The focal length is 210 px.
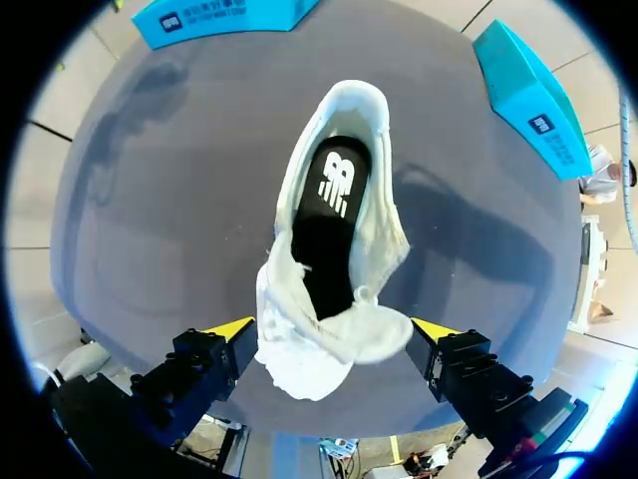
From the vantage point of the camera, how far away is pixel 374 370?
0.777 feet

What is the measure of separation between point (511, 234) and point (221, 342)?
411mm

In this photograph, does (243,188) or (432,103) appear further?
(432,103)

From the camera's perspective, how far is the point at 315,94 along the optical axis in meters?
0.221

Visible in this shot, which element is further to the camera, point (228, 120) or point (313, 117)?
point (228, 120)

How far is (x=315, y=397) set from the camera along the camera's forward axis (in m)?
0.163

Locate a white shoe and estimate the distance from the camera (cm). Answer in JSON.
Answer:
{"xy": [298, 343], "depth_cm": 15.5}

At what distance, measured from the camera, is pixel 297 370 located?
0.159m

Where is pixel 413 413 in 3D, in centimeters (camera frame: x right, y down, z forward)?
(13.4, 28.1, 24.8)

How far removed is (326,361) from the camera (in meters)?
0.156

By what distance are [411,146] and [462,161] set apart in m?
0.090

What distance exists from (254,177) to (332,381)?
22.4cm

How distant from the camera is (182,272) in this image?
0.672 ft

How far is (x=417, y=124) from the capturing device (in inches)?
9.43

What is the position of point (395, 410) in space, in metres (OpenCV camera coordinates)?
(0.098, 0.259, 0.244)

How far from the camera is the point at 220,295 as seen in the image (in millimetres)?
212

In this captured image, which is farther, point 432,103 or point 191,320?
point 432,103

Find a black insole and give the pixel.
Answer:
(325,234)

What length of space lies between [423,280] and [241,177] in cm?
24.9
